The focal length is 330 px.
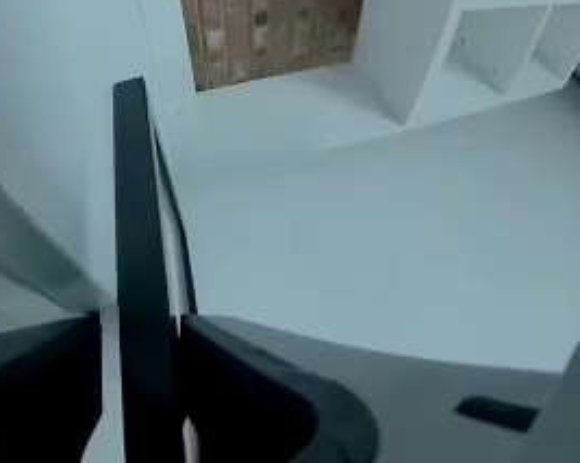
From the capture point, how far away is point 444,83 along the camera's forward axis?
2.638 feet

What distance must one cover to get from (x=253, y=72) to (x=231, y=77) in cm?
6.2

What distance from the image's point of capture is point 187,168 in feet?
2.102

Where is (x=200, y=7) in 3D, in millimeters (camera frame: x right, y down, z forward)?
(-162, -493, 609)

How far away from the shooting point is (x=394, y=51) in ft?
2.180

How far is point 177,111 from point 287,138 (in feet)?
0.862

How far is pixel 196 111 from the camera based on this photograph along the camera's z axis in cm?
70.5

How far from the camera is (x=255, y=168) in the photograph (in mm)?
665

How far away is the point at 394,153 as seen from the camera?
0.733 m

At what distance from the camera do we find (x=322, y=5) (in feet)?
2.403

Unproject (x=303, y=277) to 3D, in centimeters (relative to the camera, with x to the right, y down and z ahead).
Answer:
(2.4, 8.2, 63.9)

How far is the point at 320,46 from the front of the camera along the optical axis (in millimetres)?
848

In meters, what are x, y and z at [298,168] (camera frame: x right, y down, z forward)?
(0.021, -0.124, 0.682)

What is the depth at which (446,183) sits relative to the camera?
2.403 feet
